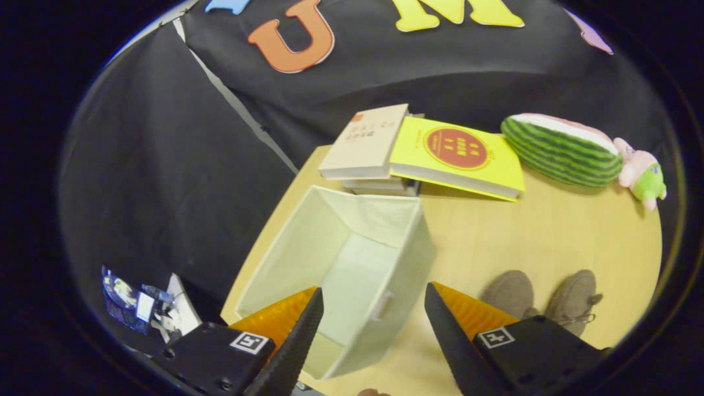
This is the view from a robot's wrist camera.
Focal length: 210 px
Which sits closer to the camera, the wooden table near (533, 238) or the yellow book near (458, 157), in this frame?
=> The wooden table.
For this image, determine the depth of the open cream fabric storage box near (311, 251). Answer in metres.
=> Approx. 0.368 m.
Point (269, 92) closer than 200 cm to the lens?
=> Yes.
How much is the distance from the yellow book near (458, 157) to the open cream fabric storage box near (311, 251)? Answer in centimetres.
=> Approx. 34.3 cm.
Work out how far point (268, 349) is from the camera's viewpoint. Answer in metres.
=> Approx. 0.061 m.
